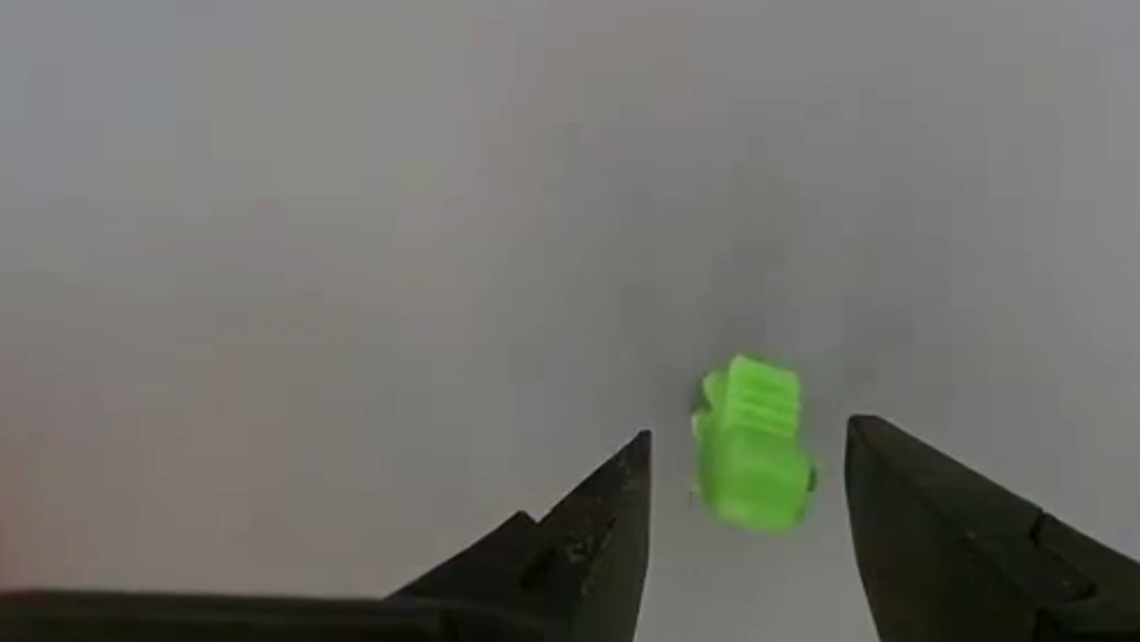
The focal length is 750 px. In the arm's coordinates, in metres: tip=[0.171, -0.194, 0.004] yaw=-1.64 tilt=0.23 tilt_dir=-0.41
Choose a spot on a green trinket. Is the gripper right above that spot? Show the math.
Green trinket: pixel (751, 442)
Where the gripper would land: (731, 455)
Error right in the image ~ 0.004 m
Error up in the image ~ 0.001 m
Image right, in the arm's axes = (cos(yaw), sin(yaw)) = (cos(-1.64), sin(-1.64)) = (-0.069, -0.998)
Image up, in the arm's axes = (-sin(yaw), cos(yaw)) = (0.998, -0.069)
Move = error right * image right + error up * image up = 0.004 * (-0.069, -0.998) + 0.001 * (0.998, -0.069) = (0.001, -0.004) m
New position = tip + move = (0.171, -0.194) + (0.001, -0.004) = (0.172, -0.198) m
Length of the move = sqrt(0.001**2 + (-0.004)**2) = 0.004 m
Lined up (within 0.02 m)? 0.004 < 0.02, so yes
